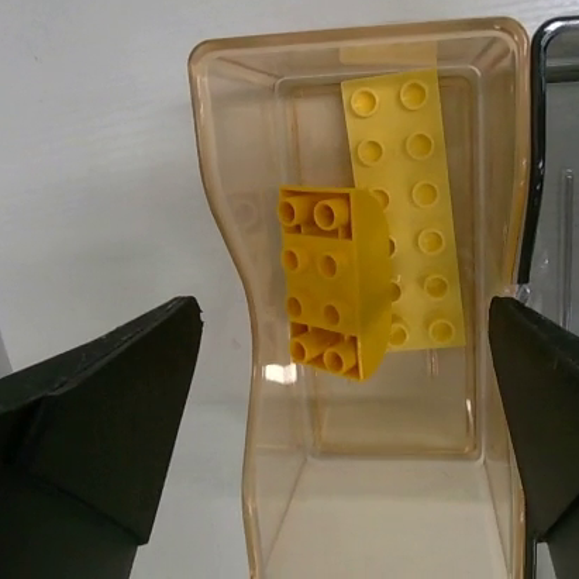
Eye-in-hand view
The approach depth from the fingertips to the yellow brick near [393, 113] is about 6.6 centimeters.
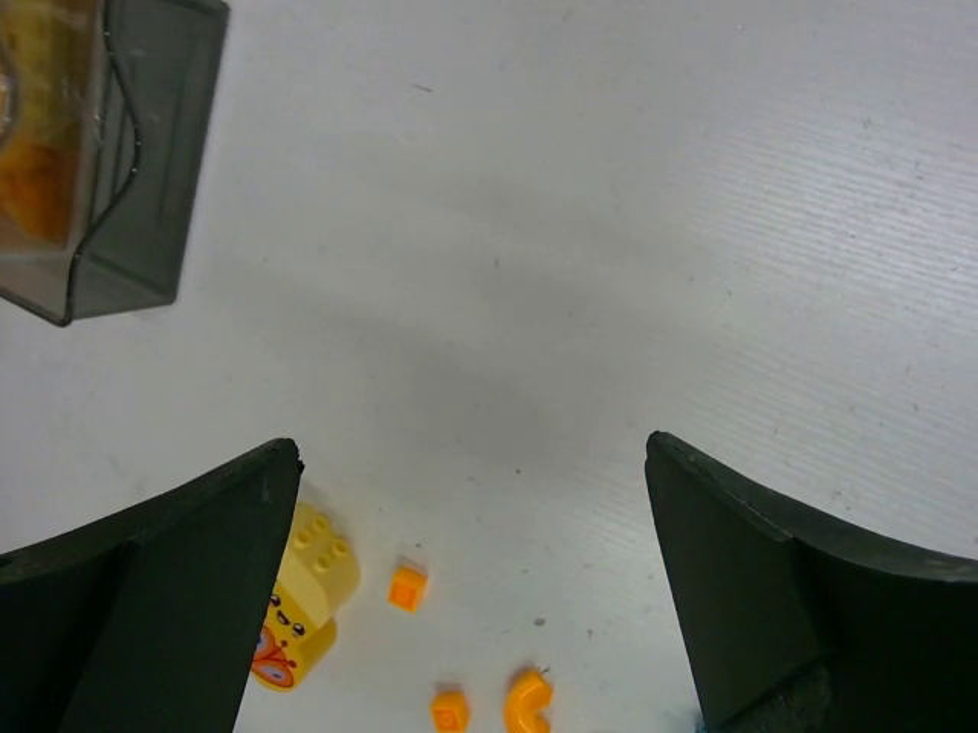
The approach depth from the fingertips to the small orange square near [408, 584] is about 3.1 centimeters.
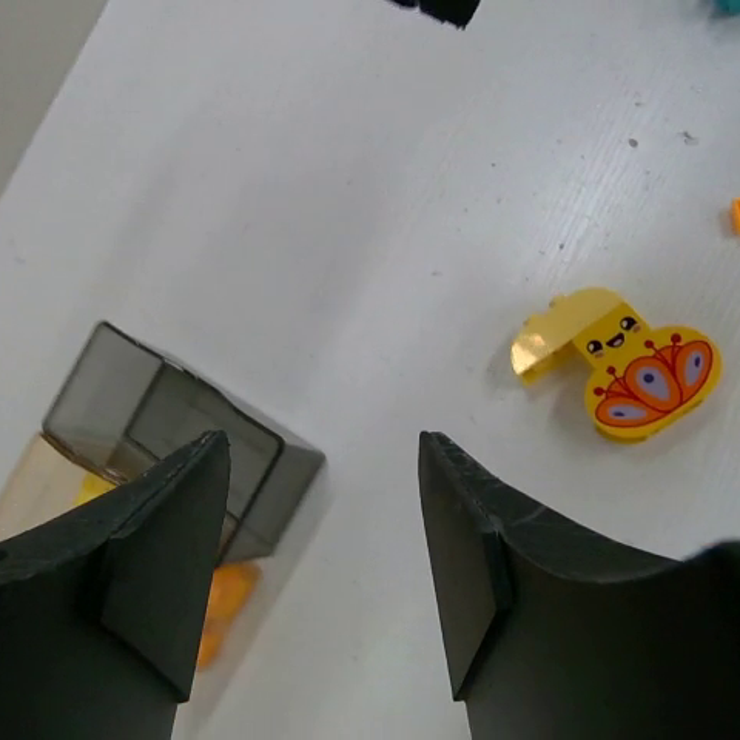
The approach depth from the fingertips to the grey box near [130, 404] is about 17.3 centimeters.
